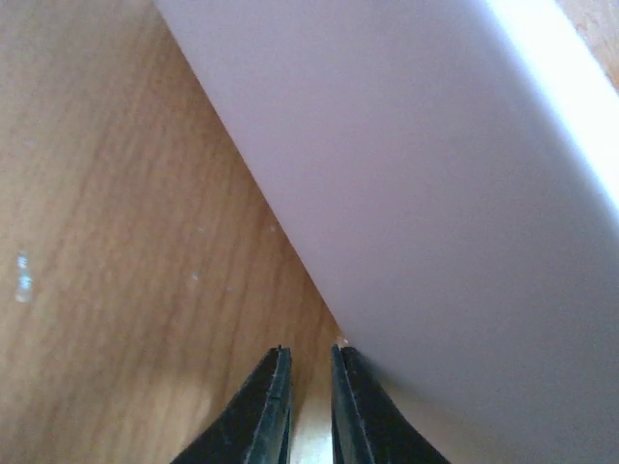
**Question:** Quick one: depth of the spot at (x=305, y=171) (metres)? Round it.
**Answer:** 0.08 metres.

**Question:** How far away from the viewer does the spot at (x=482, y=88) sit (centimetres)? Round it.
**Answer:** 5 centimetres.

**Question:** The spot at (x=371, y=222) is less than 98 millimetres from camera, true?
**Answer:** Yes.

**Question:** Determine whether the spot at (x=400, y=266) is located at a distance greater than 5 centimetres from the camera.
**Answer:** Yes.

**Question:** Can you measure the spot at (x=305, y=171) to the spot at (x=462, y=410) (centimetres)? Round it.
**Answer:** 6 centimetres.

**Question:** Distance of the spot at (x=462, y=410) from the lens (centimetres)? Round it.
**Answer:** 8 centimetres.

